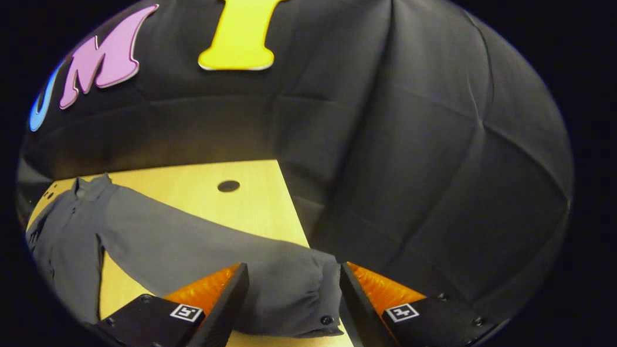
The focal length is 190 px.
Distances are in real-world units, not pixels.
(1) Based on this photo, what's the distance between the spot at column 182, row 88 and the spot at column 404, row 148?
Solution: Approx. 20.4 inches
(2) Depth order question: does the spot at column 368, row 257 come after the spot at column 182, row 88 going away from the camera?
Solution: Yes
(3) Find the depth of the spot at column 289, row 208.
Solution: Approx. 13.7 inches
